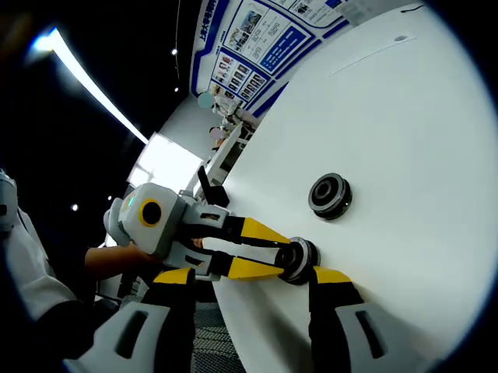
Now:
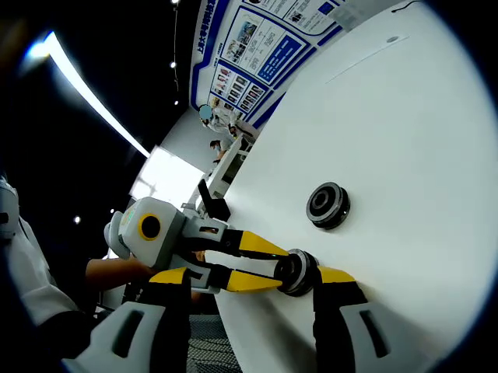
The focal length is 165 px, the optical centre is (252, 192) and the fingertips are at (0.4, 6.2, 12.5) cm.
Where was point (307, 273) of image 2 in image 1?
[308, 262]
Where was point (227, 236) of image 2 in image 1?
[229, 223]
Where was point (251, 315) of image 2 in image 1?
[249, 304]
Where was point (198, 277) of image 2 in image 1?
[198, 264]
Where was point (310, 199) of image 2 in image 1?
[313, 188]
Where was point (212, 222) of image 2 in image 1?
[213, 209]
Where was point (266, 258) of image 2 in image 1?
[267, 245]
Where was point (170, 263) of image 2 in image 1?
[170, 251]
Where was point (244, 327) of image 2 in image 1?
[243, 317]
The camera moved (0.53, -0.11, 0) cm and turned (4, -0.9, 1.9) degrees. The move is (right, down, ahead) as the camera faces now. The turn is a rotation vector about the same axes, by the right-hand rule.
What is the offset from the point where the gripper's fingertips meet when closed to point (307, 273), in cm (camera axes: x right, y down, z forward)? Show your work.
Same point in image 1: (308, 262)
Lens distortion: too large to triangulate
Depth by eye: about 11.3 cm
Right of the camera: about 4.3 cm
Down from the camera: about 6.3 cm
From the fingertips = (right, down, depth) - fingertips = (4.3, 6.3, 11.3) - (0.4, 6.2, 12.5) = (3.9, 0.1, -1.2) cm
If I closed now, would that point be between the fingertips? maybe
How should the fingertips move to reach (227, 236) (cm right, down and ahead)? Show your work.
Same point in image 1: (229, 223)
Lens distortion: small
Corrected for the turn = (229, 223) rotated by (-4, 0.9, -1.9) degrees = (233, 236)
Shift in x = 233 - 227 = 6 px, too small to triangulate
Depth by eye: about 15.6 cm
Right of the camera = (x - centre x) * depth / focal length = (227 - 252) * 15.6 / 165 = -2.4 cm
Down from the camera = (y - centre y) * depth / focal length = (236 - 192) * 15.6 / 165 = 4.2 cm
From the fingertips = (right, down, depth) - fingertips = (-2.4, 4.2, 15.6) - (0.4, 6.2, 12.5) = (-2.8, -2.0, 3.1) cm
If I closed now, would that point be between the fingertips? no
